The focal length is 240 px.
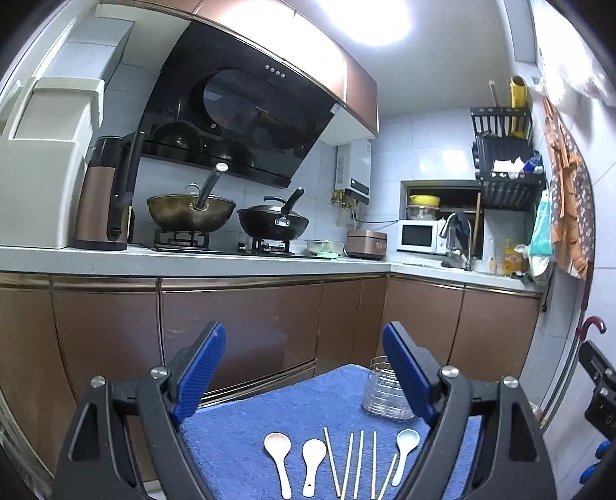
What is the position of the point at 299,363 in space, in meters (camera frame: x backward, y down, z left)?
(-0.793, 0.377, 0.019)

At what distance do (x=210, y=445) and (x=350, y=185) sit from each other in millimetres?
1682

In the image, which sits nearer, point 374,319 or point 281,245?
point 281,245

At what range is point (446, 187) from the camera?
1.628 metres

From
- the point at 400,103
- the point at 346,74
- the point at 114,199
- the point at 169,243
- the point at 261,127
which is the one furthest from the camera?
the point at 400,103

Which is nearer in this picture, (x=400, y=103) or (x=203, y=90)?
(x=203, y=90)

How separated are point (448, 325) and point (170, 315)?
1206 mm

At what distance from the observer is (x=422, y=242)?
1.616 metres

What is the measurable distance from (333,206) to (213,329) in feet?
5.655

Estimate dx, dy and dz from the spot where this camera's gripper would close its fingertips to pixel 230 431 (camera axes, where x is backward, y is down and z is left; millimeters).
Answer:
(-235, 313, 150)

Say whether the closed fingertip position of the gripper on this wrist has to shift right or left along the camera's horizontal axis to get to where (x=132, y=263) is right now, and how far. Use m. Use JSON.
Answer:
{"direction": "left", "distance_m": 0.343}

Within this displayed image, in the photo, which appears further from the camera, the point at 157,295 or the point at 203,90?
the point at 203,90

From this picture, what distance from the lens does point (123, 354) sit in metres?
0.365

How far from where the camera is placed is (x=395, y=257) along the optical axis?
1.787 meters

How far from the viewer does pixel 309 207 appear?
1573 mm

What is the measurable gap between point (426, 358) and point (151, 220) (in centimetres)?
108.7

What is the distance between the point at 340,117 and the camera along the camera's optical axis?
1198 millimetres

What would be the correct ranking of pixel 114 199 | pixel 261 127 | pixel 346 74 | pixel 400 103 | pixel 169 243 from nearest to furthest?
pixel 114 199
pixel 169 243
pixel 261 127
pixel 346 74
pixel 400 103

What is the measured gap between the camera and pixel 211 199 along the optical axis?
25.36 inches

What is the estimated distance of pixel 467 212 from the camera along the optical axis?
59.02 inches

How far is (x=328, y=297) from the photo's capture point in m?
0.875

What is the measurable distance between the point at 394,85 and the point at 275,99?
3.858 feet

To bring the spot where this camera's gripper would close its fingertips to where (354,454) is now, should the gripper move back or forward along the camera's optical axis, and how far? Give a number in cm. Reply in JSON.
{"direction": "forward", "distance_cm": 20.0}

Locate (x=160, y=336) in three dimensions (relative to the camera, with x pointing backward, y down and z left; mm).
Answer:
(-435, 173, 320)

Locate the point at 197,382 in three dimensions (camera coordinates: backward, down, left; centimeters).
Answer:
(-8.4, 5.3, 4.6)

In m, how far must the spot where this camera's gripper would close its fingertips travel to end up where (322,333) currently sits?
0.787

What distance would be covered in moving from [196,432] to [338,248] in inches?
47.65
